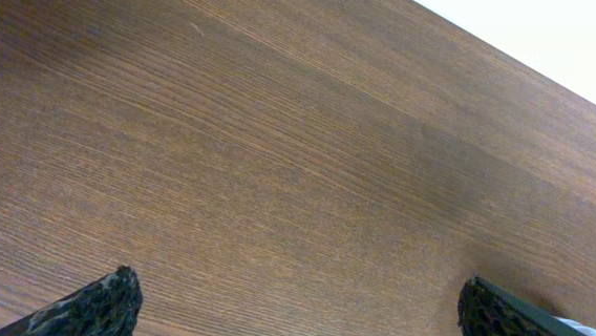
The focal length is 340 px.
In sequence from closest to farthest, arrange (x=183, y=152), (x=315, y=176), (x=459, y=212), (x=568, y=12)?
(x=183, y=152), (x=315, y=176), (x=459, y=212), (x=568, y=12)

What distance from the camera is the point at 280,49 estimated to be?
0.328 m

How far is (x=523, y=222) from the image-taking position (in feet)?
1.177

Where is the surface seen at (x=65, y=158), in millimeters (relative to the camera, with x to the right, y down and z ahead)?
(-168, -7, 248)

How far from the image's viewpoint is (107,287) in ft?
0.267

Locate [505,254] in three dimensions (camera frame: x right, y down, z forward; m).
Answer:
(0.213, 0.089, 0.341)

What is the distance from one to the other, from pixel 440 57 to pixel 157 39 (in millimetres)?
299

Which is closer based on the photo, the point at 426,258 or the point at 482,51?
the point at 426,258

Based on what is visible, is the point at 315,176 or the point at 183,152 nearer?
the point at 183,152

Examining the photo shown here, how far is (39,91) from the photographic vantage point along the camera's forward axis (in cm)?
25.5

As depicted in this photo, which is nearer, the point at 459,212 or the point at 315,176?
the point at 315,176

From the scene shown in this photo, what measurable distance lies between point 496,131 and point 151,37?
14.59 inches

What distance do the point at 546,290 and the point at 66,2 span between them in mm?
521

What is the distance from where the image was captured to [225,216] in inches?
10.64

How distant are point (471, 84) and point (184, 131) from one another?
32.3 centimetres

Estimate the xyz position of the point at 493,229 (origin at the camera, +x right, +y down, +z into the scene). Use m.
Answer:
(0.203, 0.063, 0.345)

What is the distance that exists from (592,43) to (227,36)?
1.352ft

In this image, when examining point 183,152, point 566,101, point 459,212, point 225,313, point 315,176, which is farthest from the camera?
point 566,101

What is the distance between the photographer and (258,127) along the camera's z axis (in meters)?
0.299

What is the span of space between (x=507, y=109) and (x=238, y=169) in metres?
0.327

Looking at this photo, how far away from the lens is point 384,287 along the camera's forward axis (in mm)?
293

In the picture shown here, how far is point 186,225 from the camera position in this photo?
0.853 ft

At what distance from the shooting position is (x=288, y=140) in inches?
11.97
